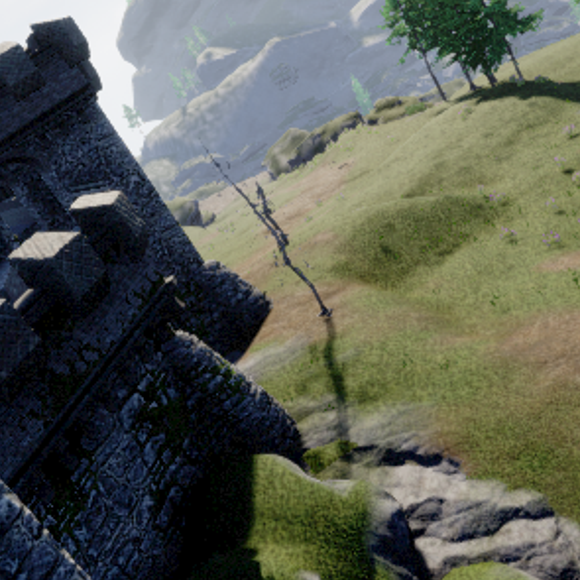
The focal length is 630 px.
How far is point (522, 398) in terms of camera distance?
18452 mm

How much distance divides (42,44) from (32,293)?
46.9ft

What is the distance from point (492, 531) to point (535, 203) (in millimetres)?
18000

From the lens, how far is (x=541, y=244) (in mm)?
25964

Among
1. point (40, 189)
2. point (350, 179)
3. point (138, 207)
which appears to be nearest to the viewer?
point (138, 207)

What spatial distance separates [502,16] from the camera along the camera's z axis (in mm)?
45761

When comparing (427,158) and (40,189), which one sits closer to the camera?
(40,189)

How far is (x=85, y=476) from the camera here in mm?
15496

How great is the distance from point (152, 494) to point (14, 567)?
920 cm

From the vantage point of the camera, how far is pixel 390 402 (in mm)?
20524

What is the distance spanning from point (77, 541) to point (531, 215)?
23.0 m

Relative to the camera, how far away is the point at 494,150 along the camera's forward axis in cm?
3730

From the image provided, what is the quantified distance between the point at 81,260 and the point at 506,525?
39.7ft

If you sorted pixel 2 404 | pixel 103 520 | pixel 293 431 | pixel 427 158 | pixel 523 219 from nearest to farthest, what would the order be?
pixel 2 404
pixel 103 520
pixel 293 431
pixel 523 219
pixel 427 158

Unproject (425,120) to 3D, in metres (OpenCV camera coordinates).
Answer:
(11.05, -14.28, 54.33)

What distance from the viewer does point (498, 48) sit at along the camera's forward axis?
1819 inches

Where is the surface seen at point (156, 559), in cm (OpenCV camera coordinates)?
(-363, 716, 1677)

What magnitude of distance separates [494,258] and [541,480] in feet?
39.5

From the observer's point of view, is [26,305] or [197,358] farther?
[197,358]

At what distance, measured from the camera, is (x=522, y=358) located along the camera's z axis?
64.5 feet

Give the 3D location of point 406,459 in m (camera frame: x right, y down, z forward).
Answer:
(3.11, 4.69, 18.50)

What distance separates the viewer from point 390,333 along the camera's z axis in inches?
929

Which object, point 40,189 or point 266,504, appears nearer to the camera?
point 266,504
